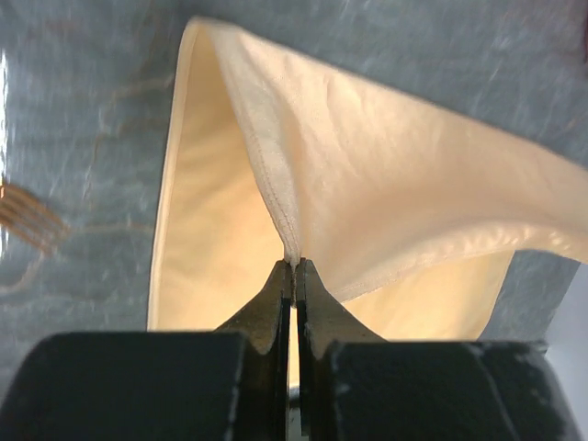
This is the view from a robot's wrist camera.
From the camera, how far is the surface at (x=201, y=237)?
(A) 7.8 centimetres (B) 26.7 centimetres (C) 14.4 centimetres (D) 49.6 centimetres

B

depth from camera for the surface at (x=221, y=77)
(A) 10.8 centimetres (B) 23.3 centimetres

B

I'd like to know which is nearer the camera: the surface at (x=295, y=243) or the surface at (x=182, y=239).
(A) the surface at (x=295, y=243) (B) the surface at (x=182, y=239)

A

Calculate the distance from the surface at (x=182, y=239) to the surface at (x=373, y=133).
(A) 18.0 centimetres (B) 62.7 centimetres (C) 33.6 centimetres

A

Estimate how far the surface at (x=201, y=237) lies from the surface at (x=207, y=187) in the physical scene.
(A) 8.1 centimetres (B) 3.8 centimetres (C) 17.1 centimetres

B

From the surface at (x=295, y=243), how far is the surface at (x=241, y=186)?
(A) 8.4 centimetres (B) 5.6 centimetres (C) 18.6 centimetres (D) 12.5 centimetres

D

